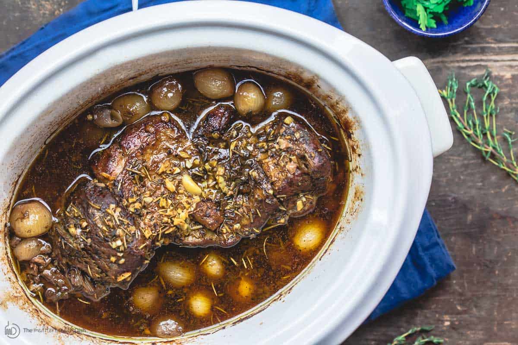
the browned roast meat at x=180, y=195, width
A: 272 millimeters
B: 104 millimeters
C: 168 millimeters
D: 440 millimeters
B
The browned roast meat at x=180, y=195, the slow cooker handle: bigger?
A: the slow cooker handle
B: the browned roast meat
B
Depth reading at the browned roast meat at x=180, y=195?
A: 272 millimeters
B: 1002 millimeters
C: 522 millimeters
C
